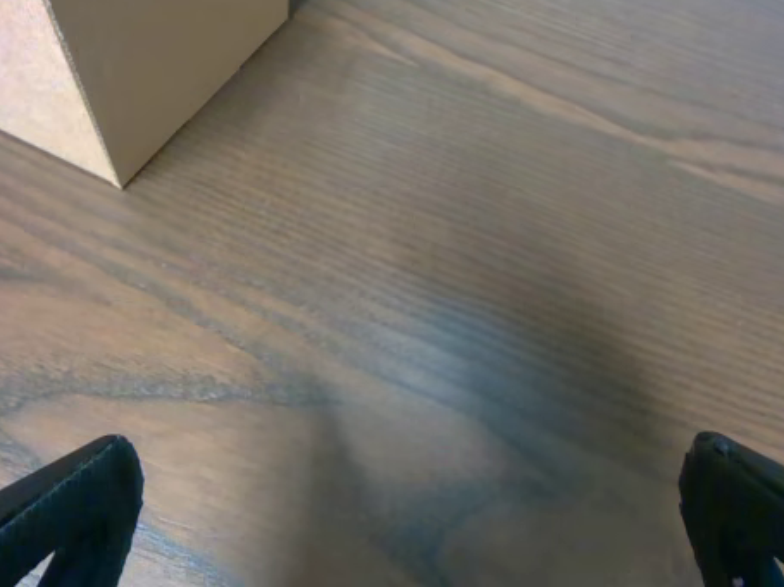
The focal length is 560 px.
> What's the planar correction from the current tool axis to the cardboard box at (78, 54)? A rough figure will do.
Shift 10 centimeters to the left and 6 centimeters up.
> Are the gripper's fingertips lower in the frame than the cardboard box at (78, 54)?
Yes.
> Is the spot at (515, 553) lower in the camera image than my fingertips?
Yes.
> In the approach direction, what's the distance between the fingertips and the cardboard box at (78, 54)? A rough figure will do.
Something like 11 centimeters.
